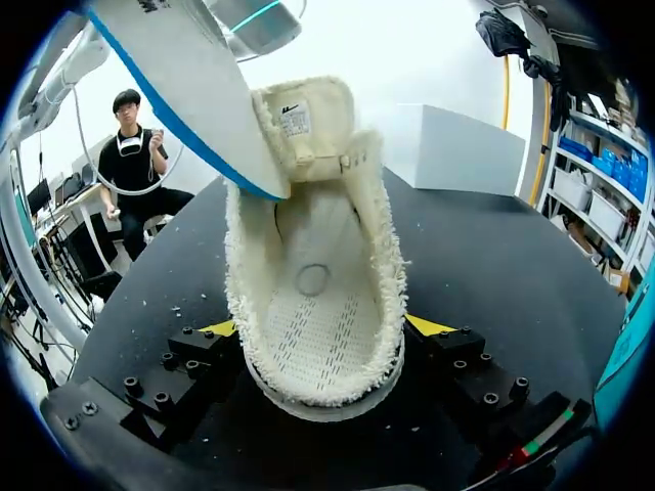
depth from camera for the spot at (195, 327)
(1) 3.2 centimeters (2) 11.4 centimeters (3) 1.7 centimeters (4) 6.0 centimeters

2

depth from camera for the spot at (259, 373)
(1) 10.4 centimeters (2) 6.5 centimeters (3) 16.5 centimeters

2

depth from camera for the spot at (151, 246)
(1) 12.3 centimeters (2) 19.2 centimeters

2

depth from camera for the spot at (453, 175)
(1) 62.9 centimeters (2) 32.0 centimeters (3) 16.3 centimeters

2

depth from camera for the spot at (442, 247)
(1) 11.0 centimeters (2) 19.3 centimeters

2

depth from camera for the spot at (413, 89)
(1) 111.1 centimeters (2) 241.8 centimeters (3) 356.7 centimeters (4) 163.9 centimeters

1

